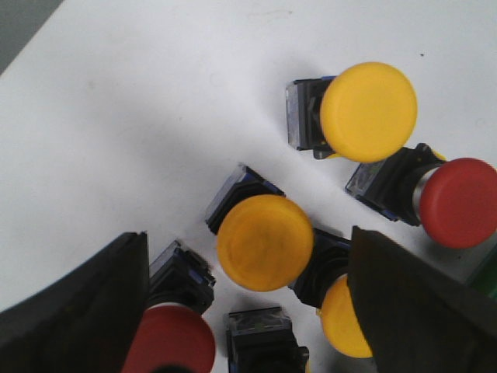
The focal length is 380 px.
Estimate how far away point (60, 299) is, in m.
0.074
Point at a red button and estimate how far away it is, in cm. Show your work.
Position in the image: (458, 202)
Edges: (458, 159), (458, 248)
Size in pixels = 248 - 159 = 89 px
Real size ≈ 3.7 cm
Distance = focal length × real size / size in pixels = 380 × 3.7 / 89 = 15.8 cm
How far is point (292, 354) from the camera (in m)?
0.192
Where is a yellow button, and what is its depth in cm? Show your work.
Position in the image: (265, 236)
Edges: (217, 243), (313, 243)
Size in pixels = 313 - 217 = 96 px
Real size ≈ 3.8 cm
Distance = focal length × real size / size in pixels = 380 × 3.8 / 96 = 15.0 cm
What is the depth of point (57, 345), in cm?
6.7
